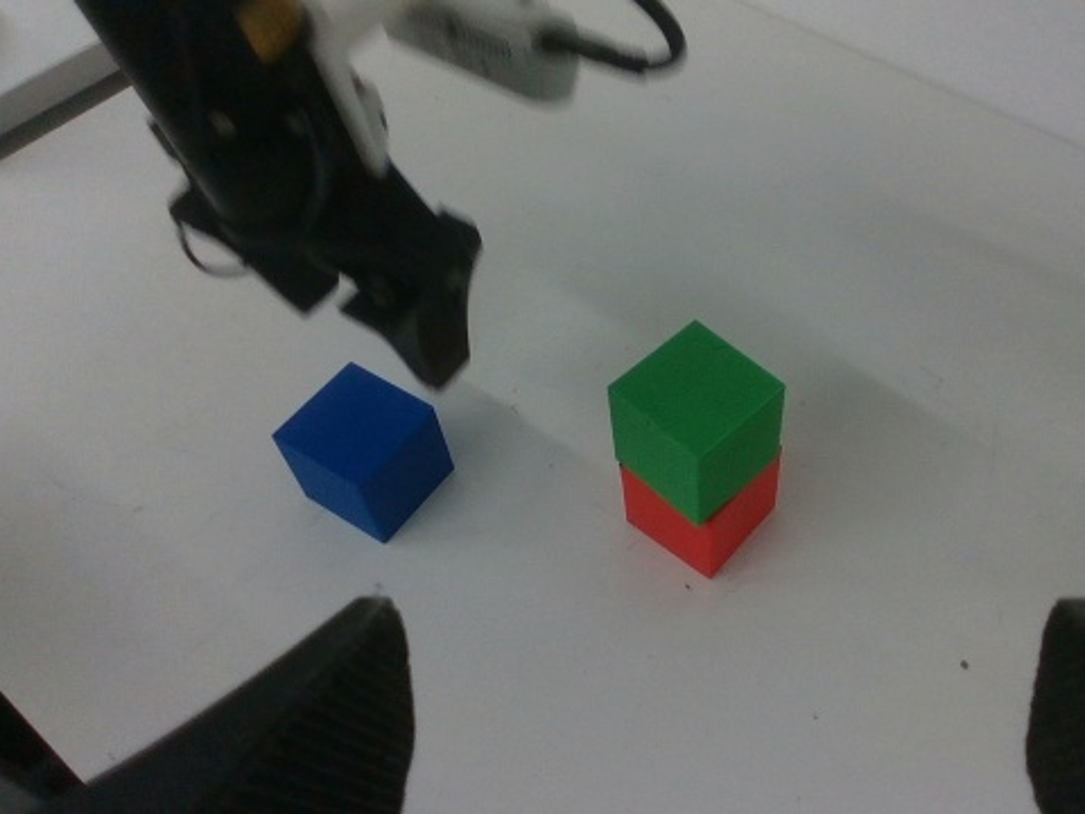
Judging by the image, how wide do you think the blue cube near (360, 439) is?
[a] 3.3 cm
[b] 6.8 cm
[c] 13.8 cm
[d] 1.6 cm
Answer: [b] 6.8 cm
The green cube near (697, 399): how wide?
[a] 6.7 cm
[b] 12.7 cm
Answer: [a] 6.7 cm
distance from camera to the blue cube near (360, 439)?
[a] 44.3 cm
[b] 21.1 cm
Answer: [a] 44.3 cm
